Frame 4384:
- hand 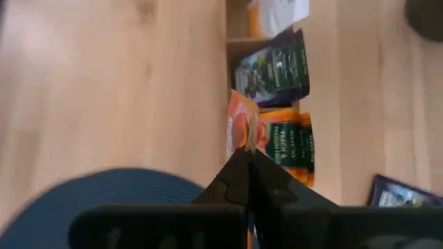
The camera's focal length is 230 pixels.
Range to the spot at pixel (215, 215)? ~3.4 cm
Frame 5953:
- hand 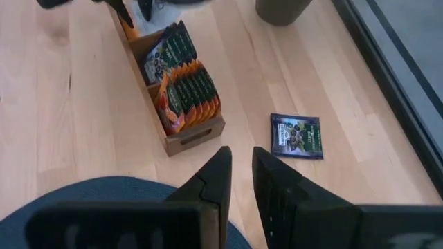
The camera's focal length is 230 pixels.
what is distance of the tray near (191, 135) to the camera ~26.4 cm
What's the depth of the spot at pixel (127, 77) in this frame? ~33.8 cm
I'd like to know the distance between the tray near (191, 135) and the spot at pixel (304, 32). ~29.4 cm
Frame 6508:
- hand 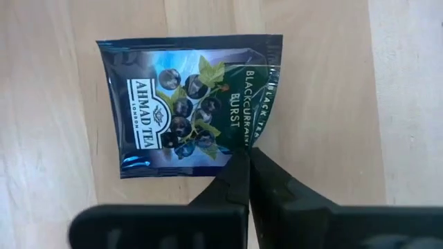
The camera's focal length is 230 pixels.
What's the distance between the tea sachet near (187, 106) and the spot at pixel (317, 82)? ~5.0 cm
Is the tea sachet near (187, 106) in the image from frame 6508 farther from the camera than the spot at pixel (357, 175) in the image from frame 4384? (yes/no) No
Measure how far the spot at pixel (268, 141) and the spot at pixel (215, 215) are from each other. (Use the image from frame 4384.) ~15.6 cm
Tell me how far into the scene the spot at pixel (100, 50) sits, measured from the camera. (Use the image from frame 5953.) ~34.9 cm
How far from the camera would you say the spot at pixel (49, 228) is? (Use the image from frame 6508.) ~9.7 cm
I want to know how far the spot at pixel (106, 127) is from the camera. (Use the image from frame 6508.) ~9.3 cm
